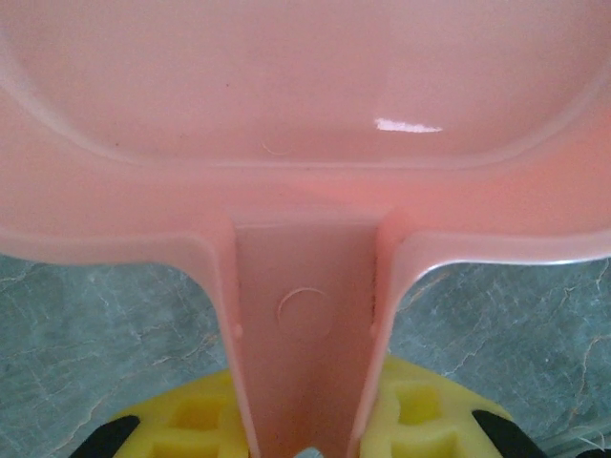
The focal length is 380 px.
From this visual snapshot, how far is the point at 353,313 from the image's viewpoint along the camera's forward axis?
6.3 centimetres

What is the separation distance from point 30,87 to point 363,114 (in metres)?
0.067

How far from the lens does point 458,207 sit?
2.46 inches

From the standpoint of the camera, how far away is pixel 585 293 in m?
0.423

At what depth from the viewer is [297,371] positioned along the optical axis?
0.224 feet

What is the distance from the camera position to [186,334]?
0.312m

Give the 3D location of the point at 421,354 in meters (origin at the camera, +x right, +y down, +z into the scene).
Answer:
(0.117, 0.121, 0.364)

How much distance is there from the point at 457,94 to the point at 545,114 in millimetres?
18

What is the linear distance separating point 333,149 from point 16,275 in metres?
0.310

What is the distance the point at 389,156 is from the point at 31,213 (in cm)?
6.5

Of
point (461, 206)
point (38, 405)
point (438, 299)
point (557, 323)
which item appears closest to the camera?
point (461, 206)

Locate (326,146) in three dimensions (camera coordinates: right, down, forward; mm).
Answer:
(5, -17, 78)

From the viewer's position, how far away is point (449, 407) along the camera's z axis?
0.208 feet

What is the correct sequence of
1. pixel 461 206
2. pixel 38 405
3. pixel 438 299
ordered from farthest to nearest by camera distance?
1. pixel 438 299
2. pixel 38 405
3. pixel 461 206

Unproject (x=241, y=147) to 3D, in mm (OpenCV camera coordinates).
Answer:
(-13, -17, 79)

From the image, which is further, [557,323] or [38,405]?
[557,323]

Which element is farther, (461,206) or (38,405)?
(38,405)

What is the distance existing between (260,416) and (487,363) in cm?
38.6

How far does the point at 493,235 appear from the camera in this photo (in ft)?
0.174

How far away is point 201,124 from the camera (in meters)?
0.078

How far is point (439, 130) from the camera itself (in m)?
0.076

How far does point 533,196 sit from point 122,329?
0.311 m
